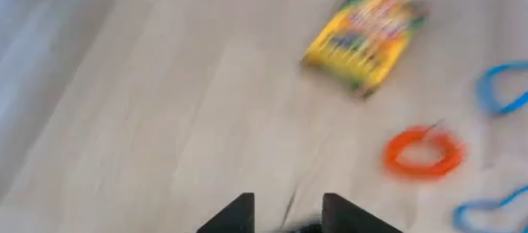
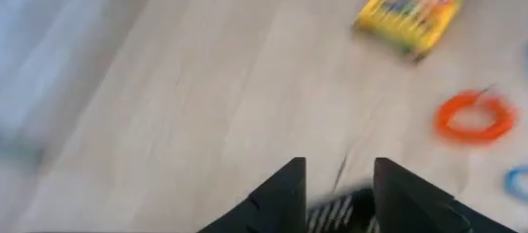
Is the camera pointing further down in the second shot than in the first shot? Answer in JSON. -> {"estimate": "yes"}
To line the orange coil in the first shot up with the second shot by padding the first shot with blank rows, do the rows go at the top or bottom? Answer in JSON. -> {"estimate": "bottom"}
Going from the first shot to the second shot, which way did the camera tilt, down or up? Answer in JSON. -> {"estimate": "down"}
